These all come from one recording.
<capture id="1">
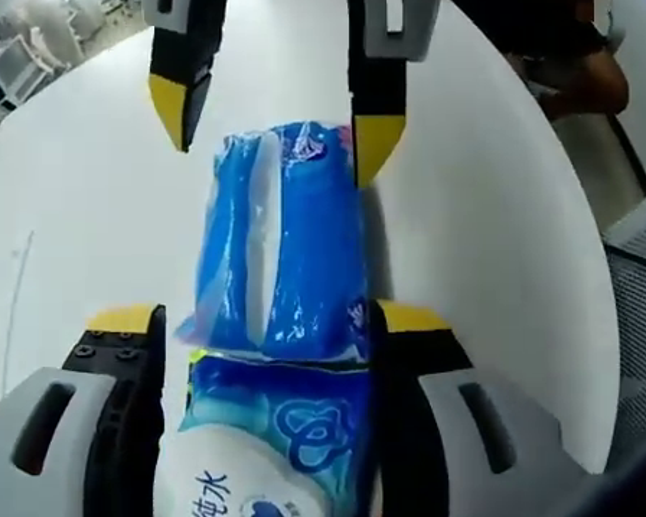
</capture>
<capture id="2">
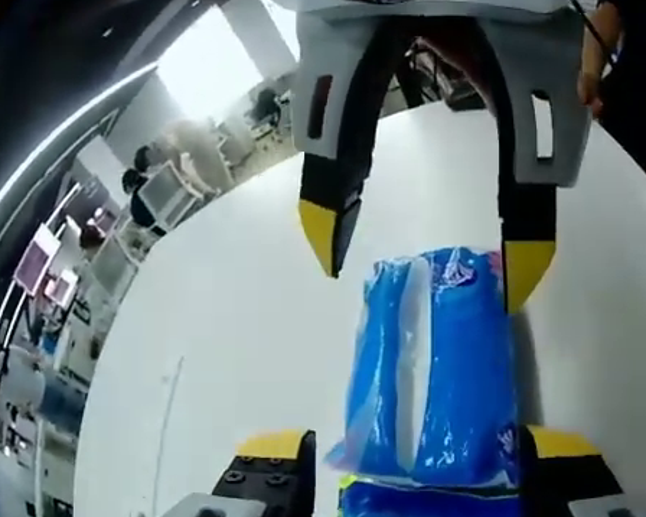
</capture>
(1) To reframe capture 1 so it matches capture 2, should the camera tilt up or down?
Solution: Up.
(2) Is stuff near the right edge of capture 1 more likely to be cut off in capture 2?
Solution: Yes.
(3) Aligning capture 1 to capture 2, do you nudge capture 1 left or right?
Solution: Right.
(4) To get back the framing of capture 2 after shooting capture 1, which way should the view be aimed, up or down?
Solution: Up.
